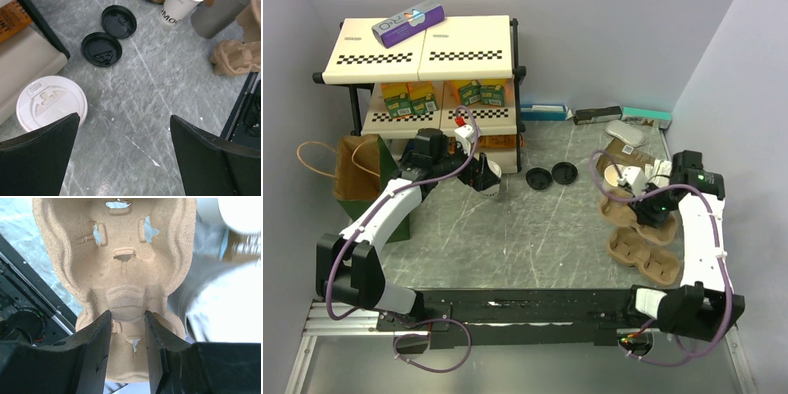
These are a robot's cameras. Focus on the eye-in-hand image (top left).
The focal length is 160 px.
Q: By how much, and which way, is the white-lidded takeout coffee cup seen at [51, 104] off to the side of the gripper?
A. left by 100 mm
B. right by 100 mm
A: A
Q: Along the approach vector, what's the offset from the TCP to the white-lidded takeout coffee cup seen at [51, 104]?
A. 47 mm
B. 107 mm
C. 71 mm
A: A
